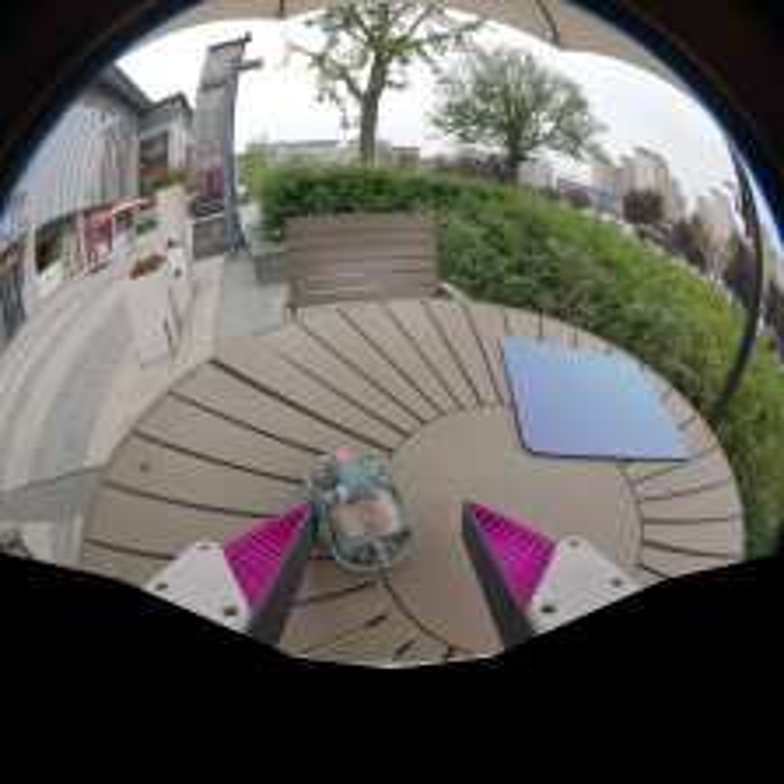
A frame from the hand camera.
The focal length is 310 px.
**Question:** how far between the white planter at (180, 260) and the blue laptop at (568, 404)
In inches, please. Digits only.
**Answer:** 127.7

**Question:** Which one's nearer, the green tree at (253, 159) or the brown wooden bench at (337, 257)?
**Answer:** brown wooden bench

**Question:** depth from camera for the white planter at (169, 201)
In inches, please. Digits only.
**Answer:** 123.0

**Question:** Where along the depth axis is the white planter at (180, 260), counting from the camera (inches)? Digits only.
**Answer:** 88.1

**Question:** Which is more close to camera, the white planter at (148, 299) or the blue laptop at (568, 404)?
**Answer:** blue laptop

